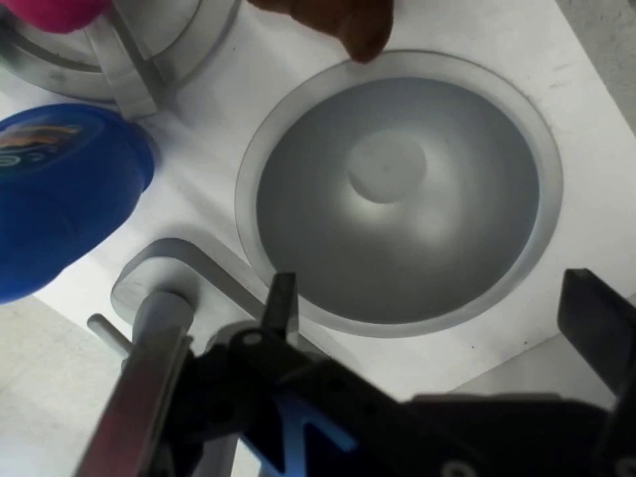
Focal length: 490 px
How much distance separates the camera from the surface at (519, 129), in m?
0.23
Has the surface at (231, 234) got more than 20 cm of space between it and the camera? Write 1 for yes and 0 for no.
1
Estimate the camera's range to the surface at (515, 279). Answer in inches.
10
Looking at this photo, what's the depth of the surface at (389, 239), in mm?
287
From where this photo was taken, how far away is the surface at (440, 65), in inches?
8
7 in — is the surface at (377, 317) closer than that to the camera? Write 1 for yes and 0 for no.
0
